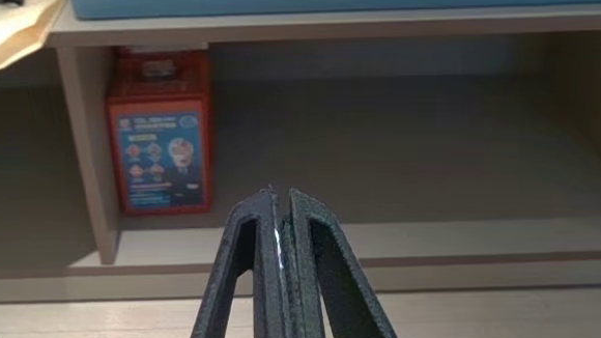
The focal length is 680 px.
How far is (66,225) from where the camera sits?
3.197 feet

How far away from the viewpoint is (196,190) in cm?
97.7

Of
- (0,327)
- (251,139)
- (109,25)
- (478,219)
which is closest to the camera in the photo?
(109,25)

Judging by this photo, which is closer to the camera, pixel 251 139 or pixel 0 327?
pixel 0 327

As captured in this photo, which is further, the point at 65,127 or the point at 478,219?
the point at 65,127

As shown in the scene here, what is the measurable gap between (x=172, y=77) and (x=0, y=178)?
349mm

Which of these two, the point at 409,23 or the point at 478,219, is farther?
the point at 478,219

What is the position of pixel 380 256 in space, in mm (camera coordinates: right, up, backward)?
(111, -124, -959)

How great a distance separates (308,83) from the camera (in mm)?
1302

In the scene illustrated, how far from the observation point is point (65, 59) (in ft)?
2.379

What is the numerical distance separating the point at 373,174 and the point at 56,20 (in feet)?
1.849

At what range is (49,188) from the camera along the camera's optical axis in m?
1.034

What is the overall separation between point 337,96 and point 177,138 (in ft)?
1.391

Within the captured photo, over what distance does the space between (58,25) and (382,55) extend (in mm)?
721

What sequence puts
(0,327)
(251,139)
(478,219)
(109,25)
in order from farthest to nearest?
(251,139) → (478,219) → (0,327) → (109,25)

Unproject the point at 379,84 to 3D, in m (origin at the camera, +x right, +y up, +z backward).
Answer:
(0.144, 0.156, -1.311)

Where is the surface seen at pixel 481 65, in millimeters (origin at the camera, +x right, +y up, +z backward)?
(334, 189, -1335)

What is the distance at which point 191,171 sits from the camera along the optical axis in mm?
957

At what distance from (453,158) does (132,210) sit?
1.735 feet

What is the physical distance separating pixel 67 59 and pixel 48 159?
411 millimetres

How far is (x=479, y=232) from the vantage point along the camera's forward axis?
1.010 m

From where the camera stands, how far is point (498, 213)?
1.045m

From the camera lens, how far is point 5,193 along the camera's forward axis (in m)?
1.020
